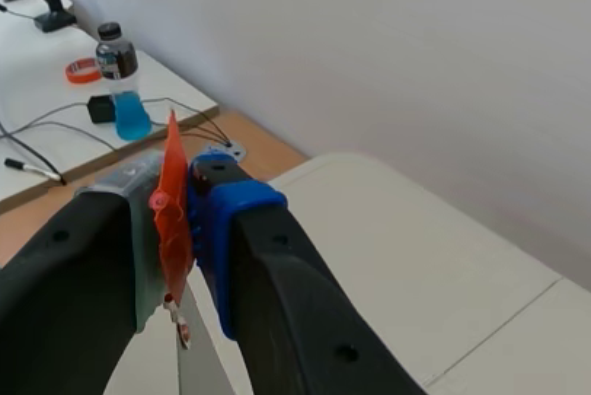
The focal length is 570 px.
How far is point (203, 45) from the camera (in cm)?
117.3
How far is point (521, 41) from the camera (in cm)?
59.1
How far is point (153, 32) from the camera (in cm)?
135.4
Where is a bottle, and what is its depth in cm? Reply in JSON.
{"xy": [115, 54], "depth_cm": 99.3}
